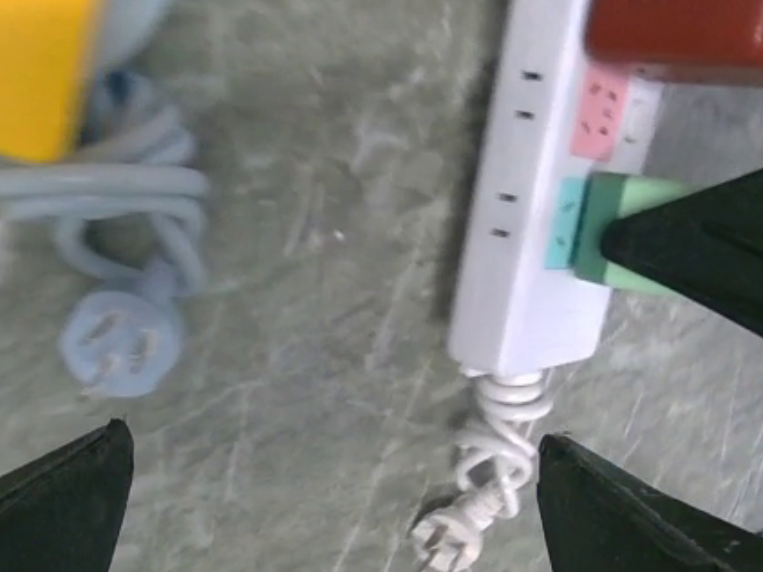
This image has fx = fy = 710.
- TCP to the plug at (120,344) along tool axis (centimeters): 6.4
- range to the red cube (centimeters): 20.3
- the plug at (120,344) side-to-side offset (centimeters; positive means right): -7.1
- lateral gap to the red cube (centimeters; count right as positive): 10.2
